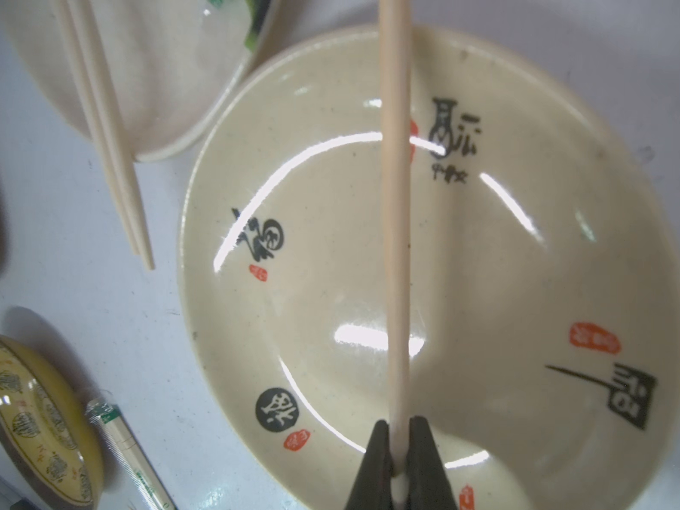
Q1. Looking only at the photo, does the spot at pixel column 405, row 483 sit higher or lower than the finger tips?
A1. lower

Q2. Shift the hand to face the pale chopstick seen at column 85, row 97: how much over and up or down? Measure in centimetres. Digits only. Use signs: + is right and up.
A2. -10.6, 9.3

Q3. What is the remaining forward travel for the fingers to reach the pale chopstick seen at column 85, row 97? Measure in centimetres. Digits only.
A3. 5.4

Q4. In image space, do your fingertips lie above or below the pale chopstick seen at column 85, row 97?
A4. below

